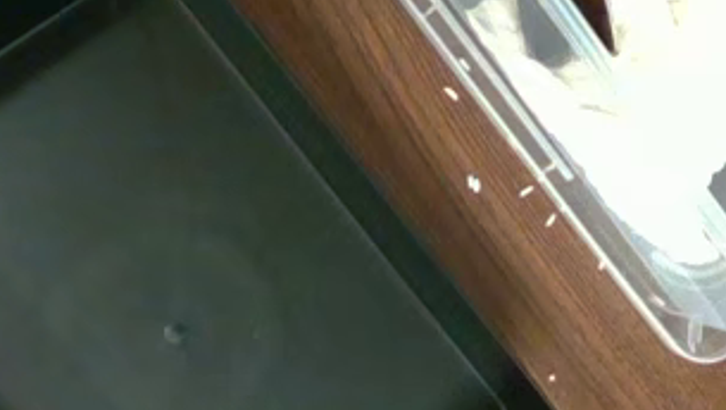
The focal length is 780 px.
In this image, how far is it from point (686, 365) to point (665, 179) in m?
0.134

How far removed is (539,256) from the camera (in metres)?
0.337

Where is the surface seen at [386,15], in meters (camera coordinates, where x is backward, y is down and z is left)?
(-0.334, -0.081, -0.011)

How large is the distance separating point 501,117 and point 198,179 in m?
0.130

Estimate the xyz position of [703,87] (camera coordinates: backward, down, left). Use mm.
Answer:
(-317, -50, -145)

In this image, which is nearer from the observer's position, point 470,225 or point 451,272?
point 451,272

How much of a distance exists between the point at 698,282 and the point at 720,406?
0.064 meters

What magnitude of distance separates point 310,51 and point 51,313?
0.146 metres

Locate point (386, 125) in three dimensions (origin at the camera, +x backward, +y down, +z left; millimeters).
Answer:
(-331, -34, -11)

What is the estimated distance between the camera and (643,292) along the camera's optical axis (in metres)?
0.341

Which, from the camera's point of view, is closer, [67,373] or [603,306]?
[67,373]

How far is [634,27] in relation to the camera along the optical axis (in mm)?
308

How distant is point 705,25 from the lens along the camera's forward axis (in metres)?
0.319

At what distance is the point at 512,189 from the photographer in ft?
1.105

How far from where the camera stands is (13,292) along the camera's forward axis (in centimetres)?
30.9

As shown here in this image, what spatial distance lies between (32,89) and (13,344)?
98 millimetres

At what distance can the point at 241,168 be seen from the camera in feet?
1.057

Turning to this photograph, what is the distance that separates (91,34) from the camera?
1.042 feet

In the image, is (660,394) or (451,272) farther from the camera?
(660,394)

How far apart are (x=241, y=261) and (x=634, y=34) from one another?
185 millimetres

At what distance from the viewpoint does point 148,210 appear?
317 mm
